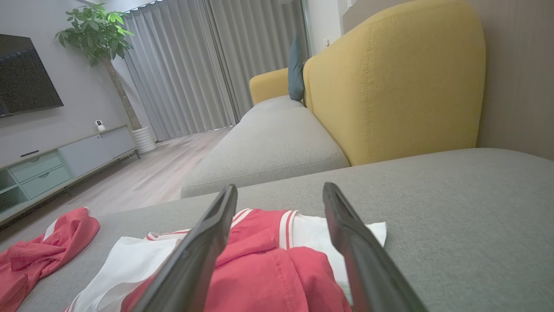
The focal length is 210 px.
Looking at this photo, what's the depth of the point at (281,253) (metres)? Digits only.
0.2

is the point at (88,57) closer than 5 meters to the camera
yes

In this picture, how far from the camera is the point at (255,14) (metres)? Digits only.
3.2

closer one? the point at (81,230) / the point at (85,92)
point at (81,230)

